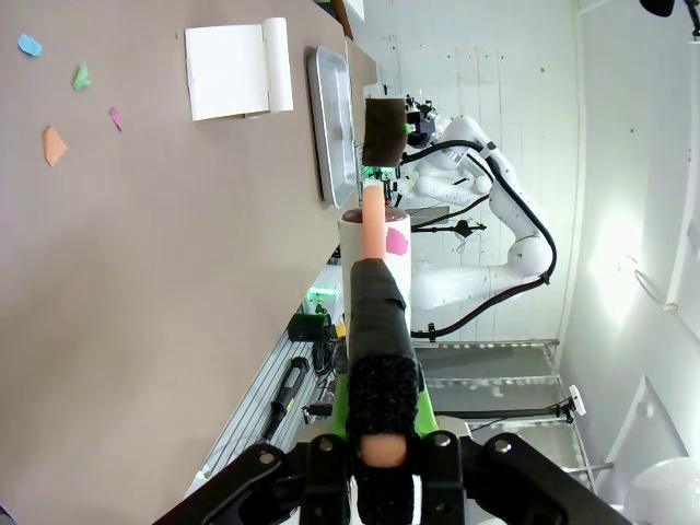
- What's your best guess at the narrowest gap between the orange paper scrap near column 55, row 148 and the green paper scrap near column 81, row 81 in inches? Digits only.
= 1.4
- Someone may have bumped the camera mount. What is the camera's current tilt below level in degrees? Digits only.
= 12
